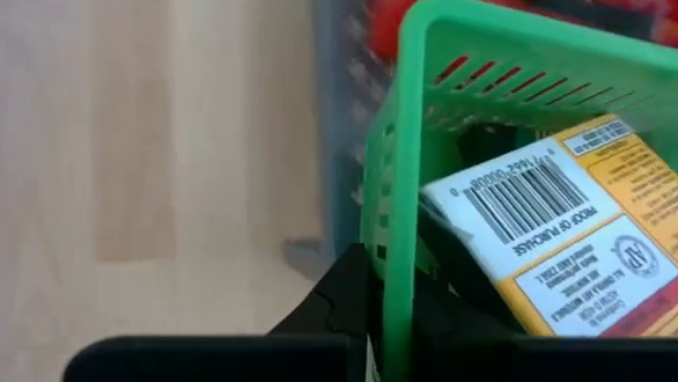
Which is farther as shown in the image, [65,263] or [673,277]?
[65,263]

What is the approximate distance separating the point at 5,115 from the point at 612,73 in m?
0.30

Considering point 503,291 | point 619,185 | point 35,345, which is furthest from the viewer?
point 35,345

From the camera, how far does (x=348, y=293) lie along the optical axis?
0.239 feet

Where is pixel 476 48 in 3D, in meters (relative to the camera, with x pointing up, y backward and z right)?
(0.033, -0.088, 0.032)

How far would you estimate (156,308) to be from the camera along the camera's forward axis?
241 millimetres

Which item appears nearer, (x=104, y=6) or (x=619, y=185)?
(x=619, y=185)

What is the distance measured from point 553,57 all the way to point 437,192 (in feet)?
0.14

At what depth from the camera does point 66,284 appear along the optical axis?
22.5 cm

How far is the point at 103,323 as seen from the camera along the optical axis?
231 mm

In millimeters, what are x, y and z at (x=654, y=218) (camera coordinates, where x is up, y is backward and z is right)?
(-8, -108, 89)

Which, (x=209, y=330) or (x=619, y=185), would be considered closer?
(x=619, y=185)

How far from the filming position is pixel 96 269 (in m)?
0.23

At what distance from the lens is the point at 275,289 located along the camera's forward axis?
26.7 centimetres

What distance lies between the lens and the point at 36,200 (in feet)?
0.73

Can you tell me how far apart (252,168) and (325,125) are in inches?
2.51

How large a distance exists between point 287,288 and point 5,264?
17.3 cm

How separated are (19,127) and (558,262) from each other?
284mm

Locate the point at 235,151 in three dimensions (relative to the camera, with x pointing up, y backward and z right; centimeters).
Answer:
(2.8, -26.1, -7.3)

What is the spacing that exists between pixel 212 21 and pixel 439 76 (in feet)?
0.69

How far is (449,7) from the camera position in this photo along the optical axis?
77mm

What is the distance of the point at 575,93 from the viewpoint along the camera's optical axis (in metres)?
0.11

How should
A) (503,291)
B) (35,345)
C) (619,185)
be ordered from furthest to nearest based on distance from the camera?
(35,345)
(619,185)
(503,291)
